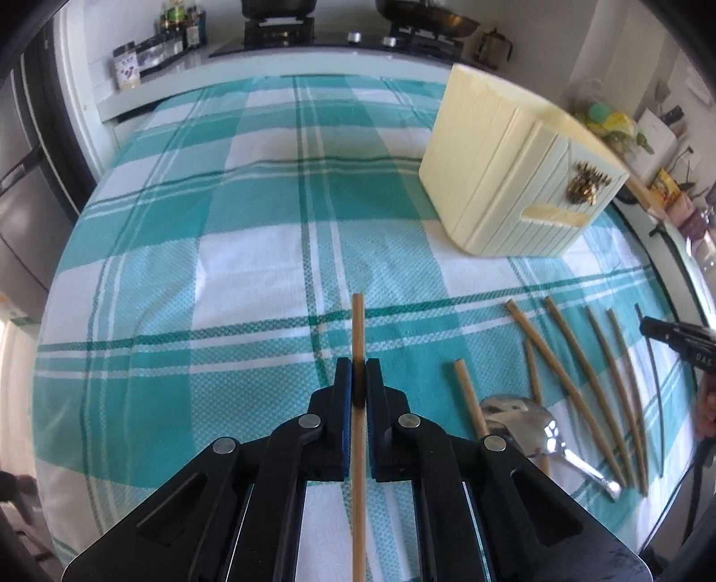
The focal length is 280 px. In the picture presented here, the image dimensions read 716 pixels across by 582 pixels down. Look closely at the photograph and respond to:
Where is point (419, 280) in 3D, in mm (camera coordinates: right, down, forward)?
(45, -11, 193)

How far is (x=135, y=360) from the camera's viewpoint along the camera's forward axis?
0.134 metres

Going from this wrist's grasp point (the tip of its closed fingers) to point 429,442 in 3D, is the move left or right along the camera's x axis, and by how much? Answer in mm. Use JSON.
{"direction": "right", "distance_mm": 20}

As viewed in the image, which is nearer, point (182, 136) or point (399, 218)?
point (399, 218)

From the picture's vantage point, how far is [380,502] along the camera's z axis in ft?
0.383

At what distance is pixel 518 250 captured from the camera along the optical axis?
8.24 inches

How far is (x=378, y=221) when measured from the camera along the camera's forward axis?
8.43 inches

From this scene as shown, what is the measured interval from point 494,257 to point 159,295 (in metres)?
0.265

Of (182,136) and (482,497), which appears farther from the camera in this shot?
(182,136)

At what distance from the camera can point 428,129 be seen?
32.2cm

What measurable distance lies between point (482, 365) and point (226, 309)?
0.558ft

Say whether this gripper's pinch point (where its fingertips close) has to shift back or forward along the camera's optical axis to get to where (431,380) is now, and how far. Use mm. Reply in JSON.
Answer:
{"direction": "forward", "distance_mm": 25}

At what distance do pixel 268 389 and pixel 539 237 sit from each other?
0.773 ft

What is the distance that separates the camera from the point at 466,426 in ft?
0.470

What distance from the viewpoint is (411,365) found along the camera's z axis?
159 millimetres

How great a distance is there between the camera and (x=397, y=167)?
26.0 centimetres

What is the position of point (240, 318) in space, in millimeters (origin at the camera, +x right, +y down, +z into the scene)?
(-71, 13, 160)

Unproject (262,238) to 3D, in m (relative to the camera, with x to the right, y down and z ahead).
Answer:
(-0.069, -0.042, 0.192)

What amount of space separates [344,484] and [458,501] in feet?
0.318

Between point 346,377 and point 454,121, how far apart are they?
0.669 ft

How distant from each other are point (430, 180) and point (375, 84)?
337mm

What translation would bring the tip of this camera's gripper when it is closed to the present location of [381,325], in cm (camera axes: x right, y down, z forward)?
(1.6, -1.7, 4.0)

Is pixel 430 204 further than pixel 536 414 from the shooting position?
Yes

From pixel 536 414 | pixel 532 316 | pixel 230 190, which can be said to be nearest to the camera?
pixel 536 414

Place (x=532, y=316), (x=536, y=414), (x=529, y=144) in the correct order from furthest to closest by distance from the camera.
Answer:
(x=532, y=316) > (x=536, y=414) > (x=529, y=144)

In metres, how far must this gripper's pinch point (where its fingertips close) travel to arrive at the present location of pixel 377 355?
0.032

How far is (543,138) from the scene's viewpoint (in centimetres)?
11.3
